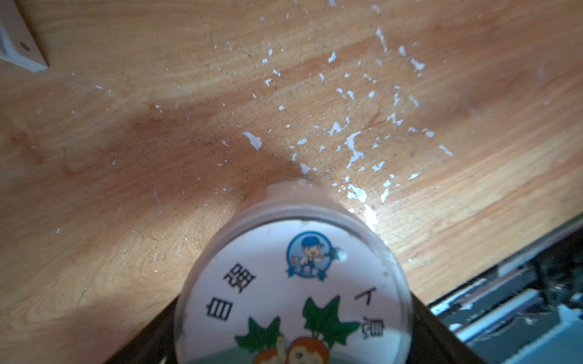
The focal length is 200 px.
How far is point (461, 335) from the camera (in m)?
0.246
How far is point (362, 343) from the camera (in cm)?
7.2
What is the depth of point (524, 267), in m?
0.257
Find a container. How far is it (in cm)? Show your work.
Location: (294, 304)
Endpoints: (190, 271), (402, 271)
Span in pixels = 402 - 190 = 212 px
Real span ≈ 7.7 cm
Distance = focal length · real span / span in pixels = 200 · 7.7 / 212 = 7.3 cm
